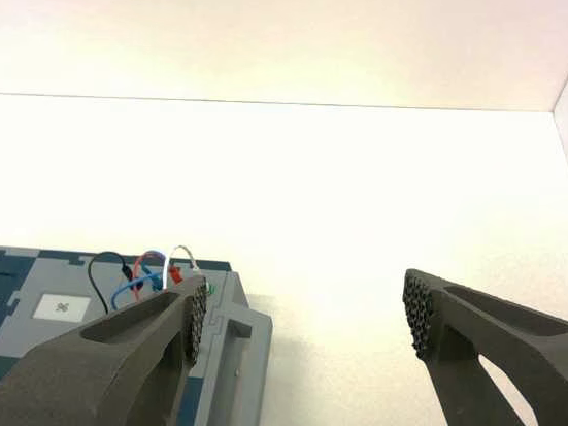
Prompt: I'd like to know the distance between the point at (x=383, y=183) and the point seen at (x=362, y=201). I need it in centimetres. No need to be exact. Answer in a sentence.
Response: Between the point at (x=383, y=183) and the point seen at (x=362, y=201), the distance is 4 cm.

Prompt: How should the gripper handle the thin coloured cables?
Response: Grip them gently by their plugs and avoid yanking or snagging the wires.

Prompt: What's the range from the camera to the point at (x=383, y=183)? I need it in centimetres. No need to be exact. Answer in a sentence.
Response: Seen from the camera, the point at (x=383, y=183) lies at a depth of 56 cm.

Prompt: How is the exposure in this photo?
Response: Very bright, with the white areas overexposed

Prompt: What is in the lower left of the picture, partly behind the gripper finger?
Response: A grey and dark blue board with wires

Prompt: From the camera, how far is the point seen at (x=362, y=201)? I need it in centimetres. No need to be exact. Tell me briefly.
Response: The depth of the point seen at (x=362, y=201) is 54 cm.

